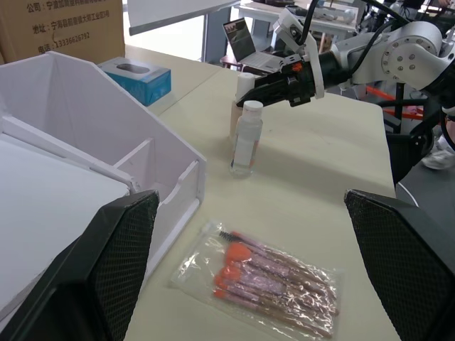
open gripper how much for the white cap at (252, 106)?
22mm
